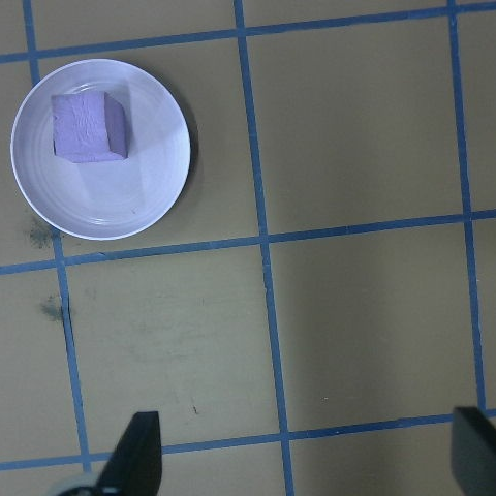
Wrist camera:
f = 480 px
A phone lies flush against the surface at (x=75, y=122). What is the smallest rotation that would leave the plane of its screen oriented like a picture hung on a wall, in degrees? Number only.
88

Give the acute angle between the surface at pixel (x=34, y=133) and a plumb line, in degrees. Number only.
58

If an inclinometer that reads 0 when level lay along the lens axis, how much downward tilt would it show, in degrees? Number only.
86

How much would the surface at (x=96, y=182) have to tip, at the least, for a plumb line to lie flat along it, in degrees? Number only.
88

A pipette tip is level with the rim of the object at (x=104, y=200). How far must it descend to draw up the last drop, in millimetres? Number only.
23

